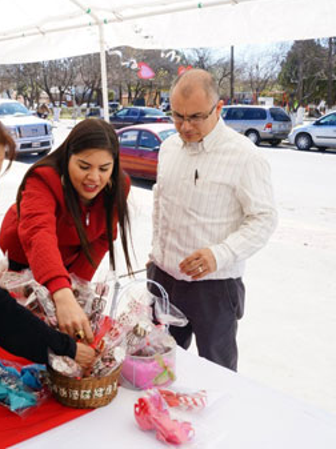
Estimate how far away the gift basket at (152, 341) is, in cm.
159.4
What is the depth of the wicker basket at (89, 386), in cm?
141.5
